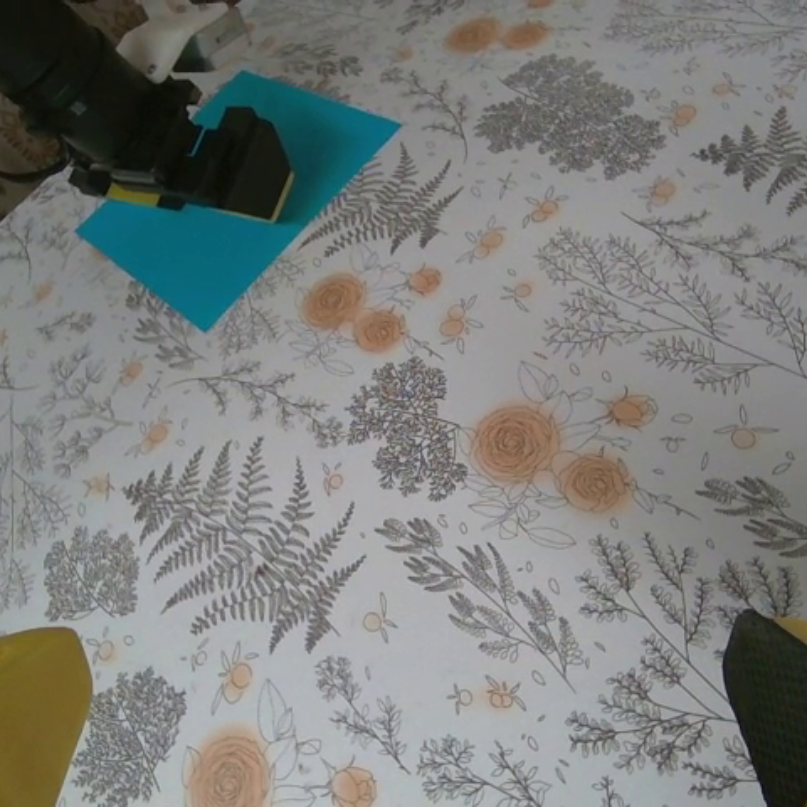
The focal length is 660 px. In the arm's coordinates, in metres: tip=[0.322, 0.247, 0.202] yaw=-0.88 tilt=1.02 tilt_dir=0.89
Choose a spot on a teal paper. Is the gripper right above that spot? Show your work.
Teal paper: at (195, 256)
Spot straight below the gripper: (566, 744)
Error right in the image ≈ -0.211 m
Error up in the image ≈ 0.308 m
Image right, in the arm's axes = (cos(yaw), sin(yaw)) = (cos(-0.88), sin(-0.88)) = (0.637, -0.771)
Image up, in the arm's axes = (-sin(yaw), cos(yaw)) = (0.771, 0.637)
Move = error right × image right + error up × image up = -0.211 × (0.637, -0.771) + 0.308 × (0.771, 0.637) = (0.103, 0.359) m
Target = tip + move = (0.322, 0.247) + (0.103, 0.359) = (0.425, 0.606) m
Length of the move = √(0.103² + 0.359²) = 0.373 m
Lined up (within 0.02 m)? 0.373 ≥ 0.02, so no
